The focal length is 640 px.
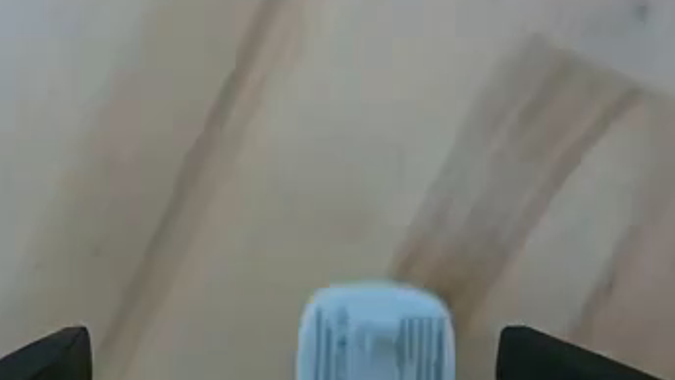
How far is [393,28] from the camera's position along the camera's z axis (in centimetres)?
15.8

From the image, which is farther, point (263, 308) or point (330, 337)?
point (263, 308)

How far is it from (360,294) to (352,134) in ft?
0.16

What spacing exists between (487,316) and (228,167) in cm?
7.1

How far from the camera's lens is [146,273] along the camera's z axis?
15.4cm

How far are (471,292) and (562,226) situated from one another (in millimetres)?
25

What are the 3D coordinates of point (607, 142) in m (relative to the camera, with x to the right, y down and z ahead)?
(0.060, -0.010, 0.156)

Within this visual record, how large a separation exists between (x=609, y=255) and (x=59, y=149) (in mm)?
135

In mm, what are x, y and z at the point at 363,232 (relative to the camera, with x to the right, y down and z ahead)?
(6, 10, 155)

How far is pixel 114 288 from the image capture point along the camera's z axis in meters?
0.15

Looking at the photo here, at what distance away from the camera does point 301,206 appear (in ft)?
0.51

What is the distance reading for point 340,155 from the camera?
6.14 inches

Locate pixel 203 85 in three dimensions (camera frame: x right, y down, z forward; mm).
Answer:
(-34, -26, 158)

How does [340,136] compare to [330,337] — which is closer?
[330,337]

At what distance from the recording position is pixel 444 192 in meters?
0.15

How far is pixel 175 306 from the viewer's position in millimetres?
154

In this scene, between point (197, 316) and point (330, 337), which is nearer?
point (330, 337)

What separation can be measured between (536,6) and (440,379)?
90 mm

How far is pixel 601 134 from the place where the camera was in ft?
0.51

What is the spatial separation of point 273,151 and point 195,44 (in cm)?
3.4

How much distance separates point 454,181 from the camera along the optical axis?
15.5 centimetres
